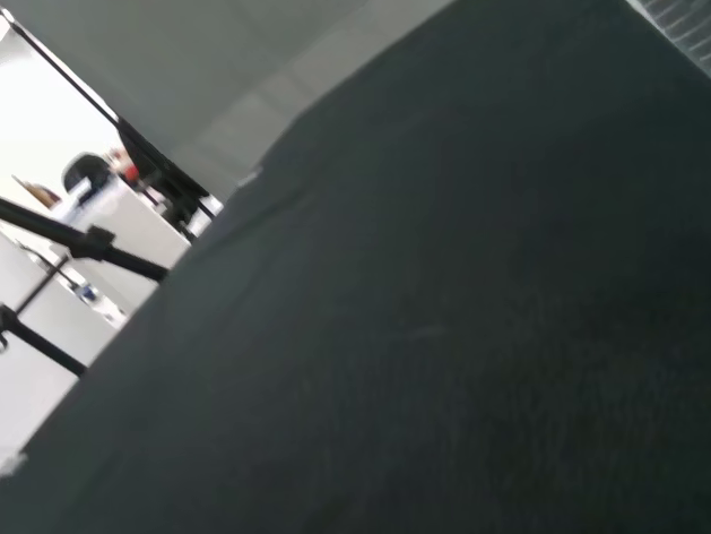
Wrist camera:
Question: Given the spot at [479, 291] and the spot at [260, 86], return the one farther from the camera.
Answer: the spot at [260, 86]

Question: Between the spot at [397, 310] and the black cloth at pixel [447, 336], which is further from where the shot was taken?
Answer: the spot at [397, 310]

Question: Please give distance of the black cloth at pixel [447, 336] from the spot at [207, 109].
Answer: 193.1 cm

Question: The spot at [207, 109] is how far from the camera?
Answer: 206.8 cm

